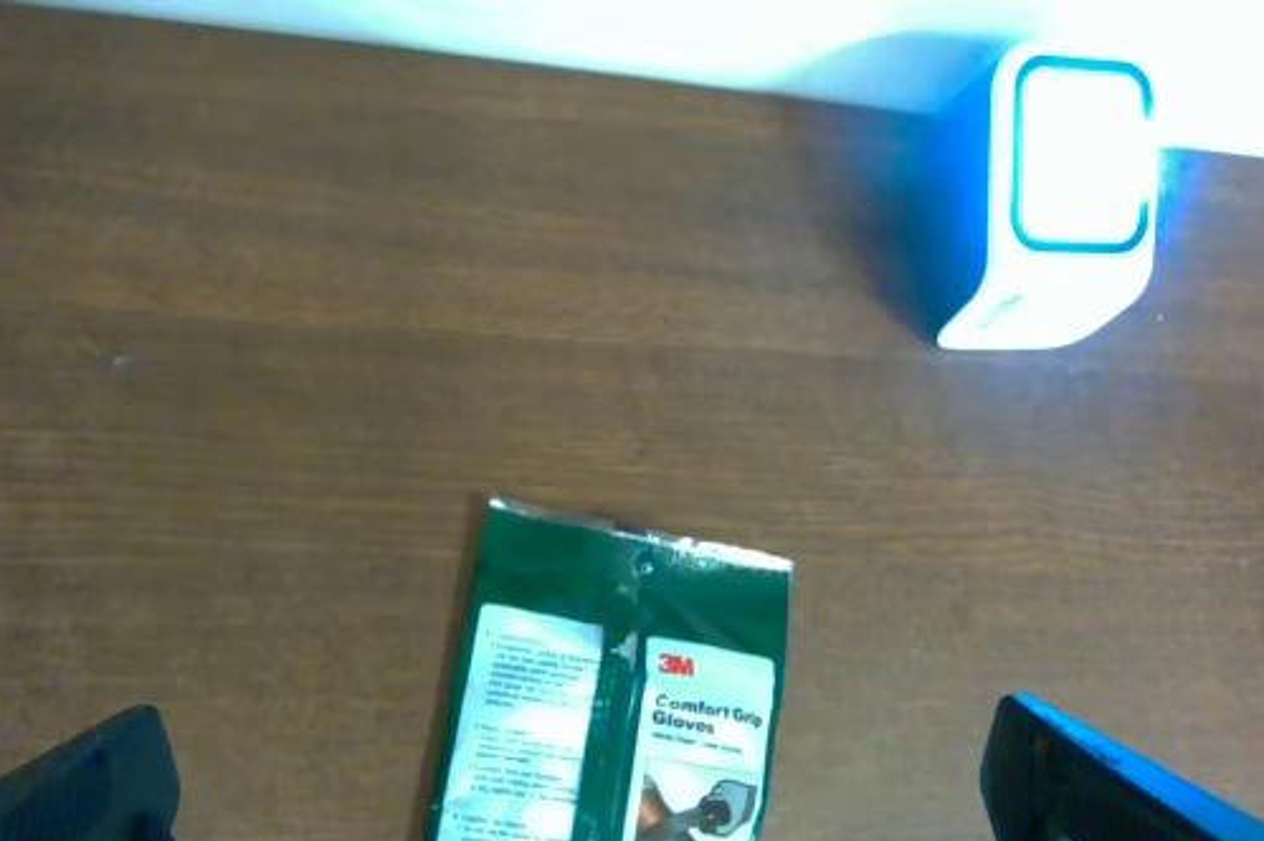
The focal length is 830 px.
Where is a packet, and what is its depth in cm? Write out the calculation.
Location: (614, 708)
Endpoints: (451, 702), (768, 762)
Apparent size = √((768 - 451)² + (762 - 702)²) = 323 px
Actual size ≈ 13.5 cm
Distance from the camera = focal length · actual size / apparent size = 830 · 13.5 / 323 = 34.7 cm
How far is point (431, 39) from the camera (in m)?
0.402
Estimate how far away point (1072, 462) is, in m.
0.420
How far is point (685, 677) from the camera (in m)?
0.348
